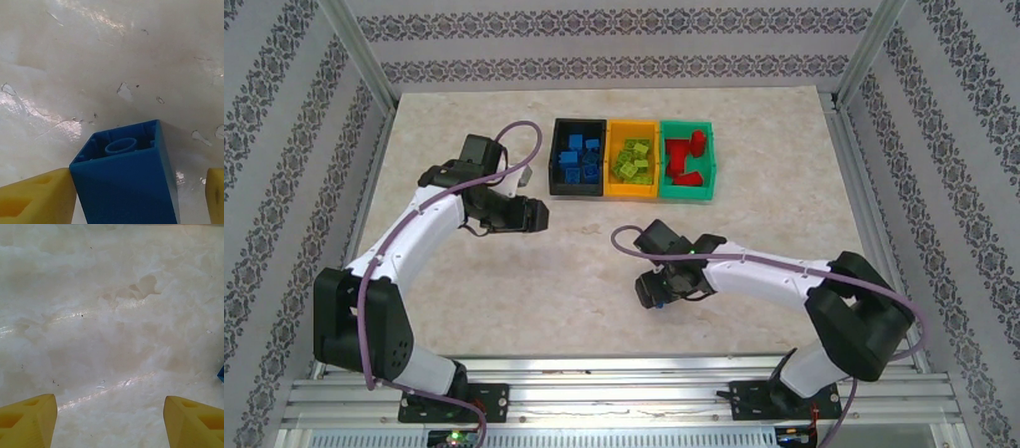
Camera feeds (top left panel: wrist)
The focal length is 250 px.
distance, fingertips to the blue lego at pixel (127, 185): 1.1 centimeters.
